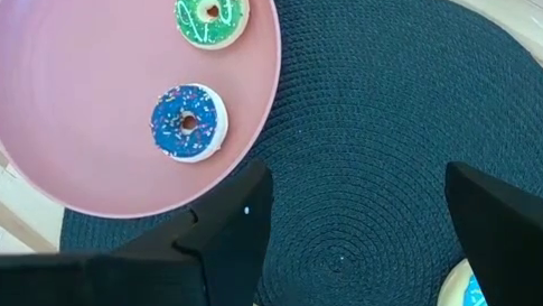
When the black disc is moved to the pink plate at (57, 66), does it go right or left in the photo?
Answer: Left.
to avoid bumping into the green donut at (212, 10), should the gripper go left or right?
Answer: Right.
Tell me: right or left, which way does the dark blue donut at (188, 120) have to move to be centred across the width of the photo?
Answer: Right.
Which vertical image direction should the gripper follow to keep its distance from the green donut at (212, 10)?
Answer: Down.
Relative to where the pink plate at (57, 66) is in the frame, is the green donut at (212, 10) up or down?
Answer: Up.
